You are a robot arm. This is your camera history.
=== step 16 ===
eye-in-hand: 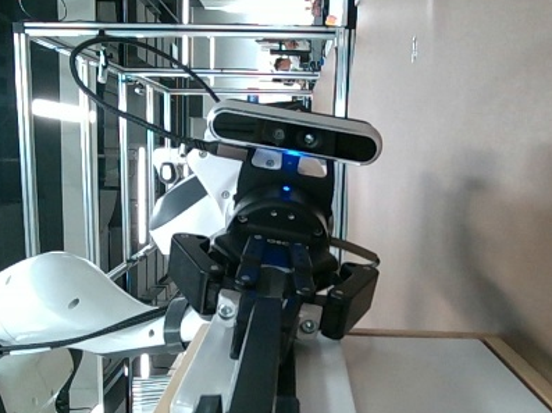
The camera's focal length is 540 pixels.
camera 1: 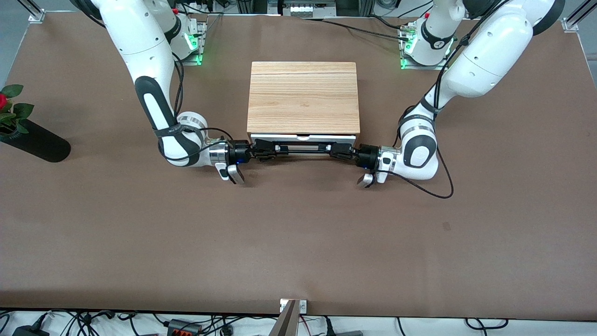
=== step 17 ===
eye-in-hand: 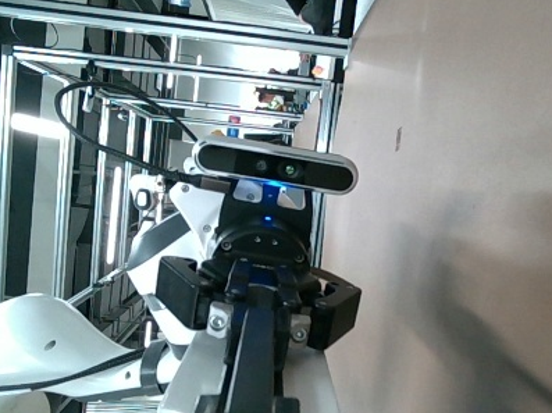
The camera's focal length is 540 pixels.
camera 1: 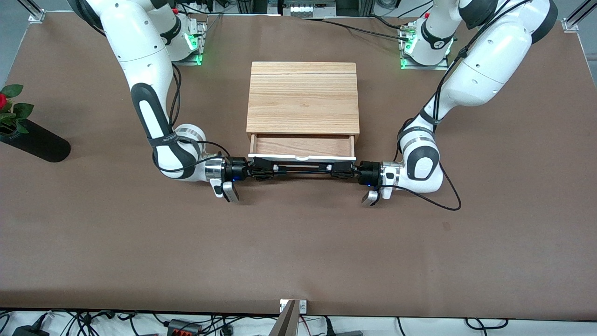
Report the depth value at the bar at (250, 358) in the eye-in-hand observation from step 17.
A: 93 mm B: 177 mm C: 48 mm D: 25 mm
B
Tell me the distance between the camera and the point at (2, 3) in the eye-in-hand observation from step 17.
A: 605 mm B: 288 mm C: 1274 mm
C
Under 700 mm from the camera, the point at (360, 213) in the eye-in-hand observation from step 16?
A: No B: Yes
A
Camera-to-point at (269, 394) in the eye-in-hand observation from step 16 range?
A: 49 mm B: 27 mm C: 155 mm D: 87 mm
C
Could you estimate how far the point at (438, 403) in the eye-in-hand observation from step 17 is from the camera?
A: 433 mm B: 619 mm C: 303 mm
A
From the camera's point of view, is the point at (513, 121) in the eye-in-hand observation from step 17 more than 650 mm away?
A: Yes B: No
B
